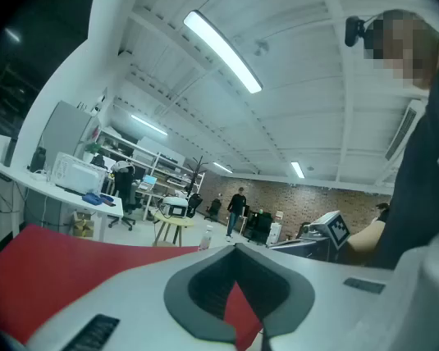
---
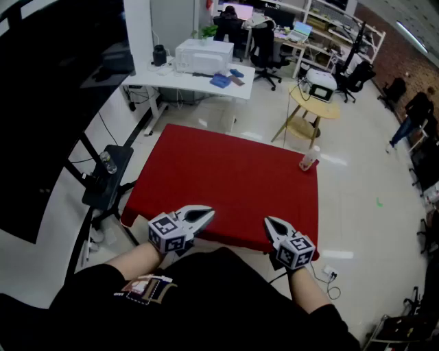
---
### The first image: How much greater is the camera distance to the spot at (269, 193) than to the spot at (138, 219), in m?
2.03 meters

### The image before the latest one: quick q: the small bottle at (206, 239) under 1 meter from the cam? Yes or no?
Yes

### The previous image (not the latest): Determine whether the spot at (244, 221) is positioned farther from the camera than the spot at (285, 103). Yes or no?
Yes

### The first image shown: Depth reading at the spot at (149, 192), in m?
3.03 meters

